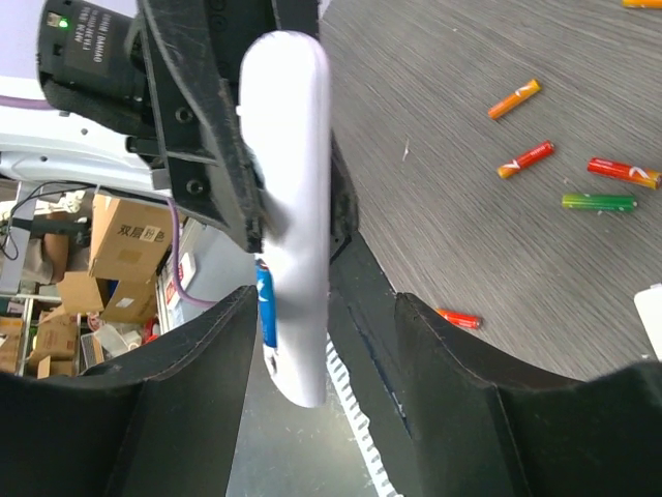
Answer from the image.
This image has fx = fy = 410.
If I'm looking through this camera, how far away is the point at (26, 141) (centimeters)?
I'd estimate 32.6 cm.
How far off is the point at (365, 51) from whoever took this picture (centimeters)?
Its depth is about 50.4 cm.
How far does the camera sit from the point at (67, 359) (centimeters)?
Depth: 340.7 cm.
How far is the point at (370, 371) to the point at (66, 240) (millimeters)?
They're about 1301 mm apart.
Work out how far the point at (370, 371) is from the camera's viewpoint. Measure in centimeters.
I'd estimate 40.5 cm.
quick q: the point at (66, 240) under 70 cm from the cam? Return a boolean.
false
